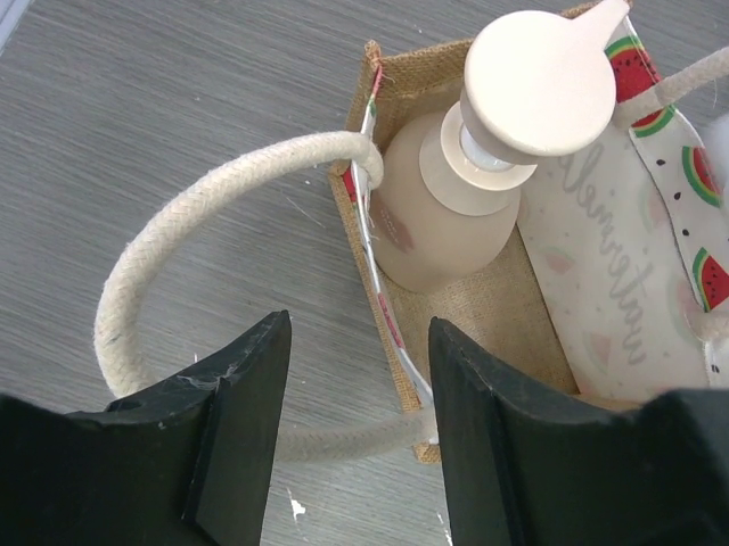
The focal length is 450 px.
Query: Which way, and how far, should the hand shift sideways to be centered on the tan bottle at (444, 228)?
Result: That's 1.5 inches to the right.
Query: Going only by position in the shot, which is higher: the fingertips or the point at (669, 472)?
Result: In the shot, the fingertips appear higher than the point at (669, 472).
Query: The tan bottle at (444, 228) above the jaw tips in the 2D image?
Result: Yes.
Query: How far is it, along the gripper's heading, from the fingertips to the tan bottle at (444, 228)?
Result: Approx. 2.6 inches.
